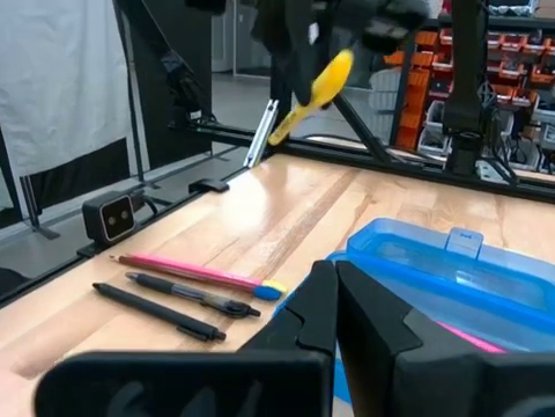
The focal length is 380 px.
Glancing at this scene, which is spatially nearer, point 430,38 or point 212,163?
point 430,38

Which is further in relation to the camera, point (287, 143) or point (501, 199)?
point (287, 143)

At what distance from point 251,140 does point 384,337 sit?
0.775 m

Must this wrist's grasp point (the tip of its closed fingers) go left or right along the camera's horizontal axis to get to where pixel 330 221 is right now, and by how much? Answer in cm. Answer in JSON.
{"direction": "right", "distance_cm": 5.7}

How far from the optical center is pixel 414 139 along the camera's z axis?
8.256 ft

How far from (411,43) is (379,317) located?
2727 mm

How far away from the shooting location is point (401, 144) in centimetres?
261.1

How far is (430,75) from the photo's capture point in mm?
2327

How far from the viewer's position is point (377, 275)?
346 mm

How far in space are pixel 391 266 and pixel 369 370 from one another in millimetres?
286

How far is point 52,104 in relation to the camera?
209.8cm

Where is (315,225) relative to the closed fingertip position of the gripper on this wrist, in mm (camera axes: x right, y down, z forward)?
(35, 4, 395)

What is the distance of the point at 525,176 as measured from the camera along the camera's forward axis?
0.667 meters

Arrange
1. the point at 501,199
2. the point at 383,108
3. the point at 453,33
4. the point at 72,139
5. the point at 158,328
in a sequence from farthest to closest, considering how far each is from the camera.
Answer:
1. the point at 383,108
2. the point at 72,139
3. the point at 501,199
4. the point at 453,33
5. the point at 158,328

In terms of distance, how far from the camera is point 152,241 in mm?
447

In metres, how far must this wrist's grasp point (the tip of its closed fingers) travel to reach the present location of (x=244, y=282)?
0.267

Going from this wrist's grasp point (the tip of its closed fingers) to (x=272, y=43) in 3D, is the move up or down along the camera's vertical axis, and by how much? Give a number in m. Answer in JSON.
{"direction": "up", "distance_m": 0.131}

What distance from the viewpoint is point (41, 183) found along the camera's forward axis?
2166 millimetres

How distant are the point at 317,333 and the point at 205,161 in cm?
338.9

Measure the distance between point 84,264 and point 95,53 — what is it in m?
2.298

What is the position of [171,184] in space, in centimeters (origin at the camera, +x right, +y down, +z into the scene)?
(-79.0, -17.8, 287.6)

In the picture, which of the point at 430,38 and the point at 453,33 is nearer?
the point at 453,33

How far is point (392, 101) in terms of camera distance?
2.554 m

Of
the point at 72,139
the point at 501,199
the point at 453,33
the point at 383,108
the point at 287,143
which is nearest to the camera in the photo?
the point at 453,33

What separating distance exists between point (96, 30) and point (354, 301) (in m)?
2.668

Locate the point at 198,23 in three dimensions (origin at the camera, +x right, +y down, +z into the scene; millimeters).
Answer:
(-582, -1363, 2809)

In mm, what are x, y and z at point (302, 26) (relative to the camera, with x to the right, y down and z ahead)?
(17, -122, 252)
